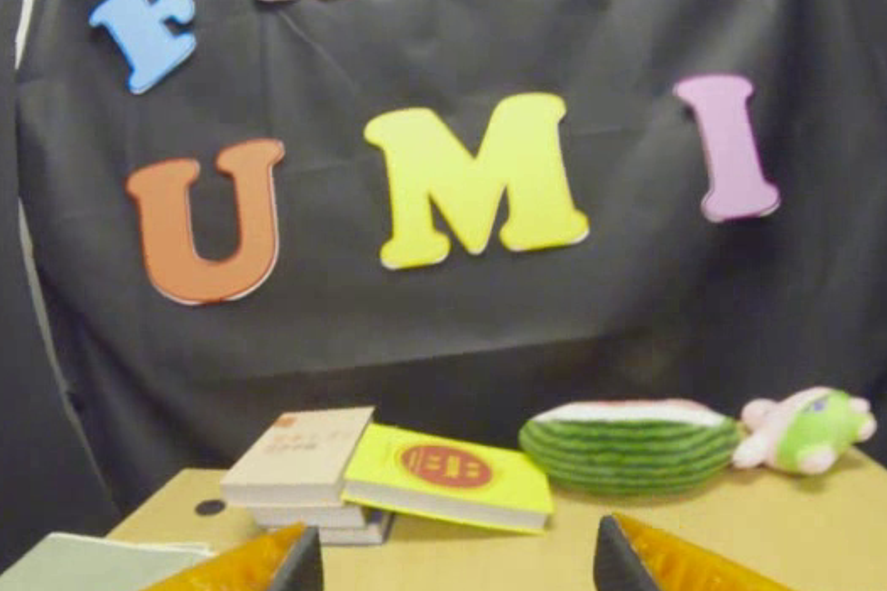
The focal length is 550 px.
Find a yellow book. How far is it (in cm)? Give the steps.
Location: (416, 473)
Edges: (350, 461), (550, 497)
Size in the image = sqrt((550 - 350)^2 + (497 - 461)^2) = 203 px
Real size: about 25.9 cm
Distance = focal length * real size / size in the image = 550 * 25.9 / 203 = 70.2 cm
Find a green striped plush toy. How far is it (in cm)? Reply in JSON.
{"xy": [619, 448], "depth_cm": 65.5}
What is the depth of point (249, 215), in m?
0.970
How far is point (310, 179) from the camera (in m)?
0.959
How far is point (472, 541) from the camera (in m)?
0.633
